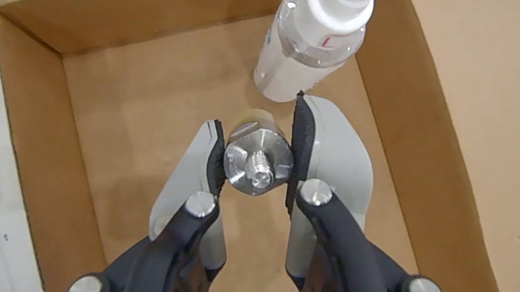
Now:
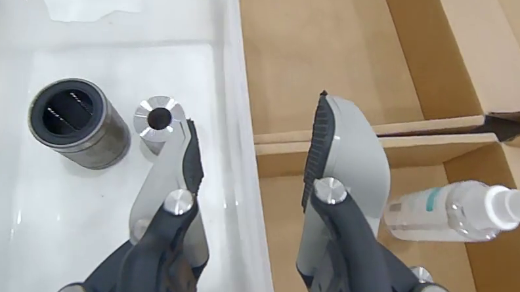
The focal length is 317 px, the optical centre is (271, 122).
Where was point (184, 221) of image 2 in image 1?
on the gripper
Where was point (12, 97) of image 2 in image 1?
out of view
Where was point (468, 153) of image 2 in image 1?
out of view
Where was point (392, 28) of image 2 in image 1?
out of view
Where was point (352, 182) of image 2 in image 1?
moved
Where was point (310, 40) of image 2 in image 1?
out of view
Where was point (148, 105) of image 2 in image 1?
out of view
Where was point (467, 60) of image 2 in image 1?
out of view
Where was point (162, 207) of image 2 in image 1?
on the gripper
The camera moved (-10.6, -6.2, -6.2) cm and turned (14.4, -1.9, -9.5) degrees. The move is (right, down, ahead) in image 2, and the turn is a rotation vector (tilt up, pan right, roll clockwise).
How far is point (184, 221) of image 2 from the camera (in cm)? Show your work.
Same point in image 1: it moves with the camera, so can't triangulate
Depth ≈ 8.3 cm
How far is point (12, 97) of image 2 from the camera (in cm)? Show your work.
Same point in image 1: out of view, so can't triangulate
Depth ≈ 27.6 cm
